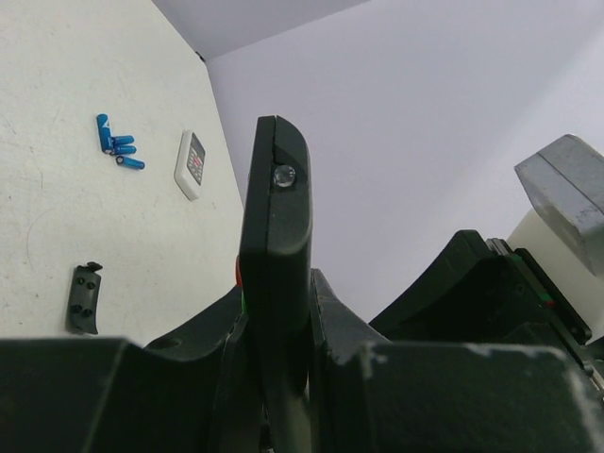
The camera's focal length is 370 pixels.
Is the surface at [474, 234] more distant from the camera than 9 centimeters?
yes
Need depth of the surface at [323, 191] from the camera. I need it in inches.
34 inches
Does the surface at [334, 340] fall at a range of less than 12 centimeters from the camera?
yes
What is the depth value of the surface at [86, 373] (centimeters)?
3 centimeters
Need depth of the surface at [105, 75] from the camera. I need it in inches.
17 inches
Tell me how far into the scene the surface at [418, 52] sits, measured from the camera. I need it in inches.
33 inches
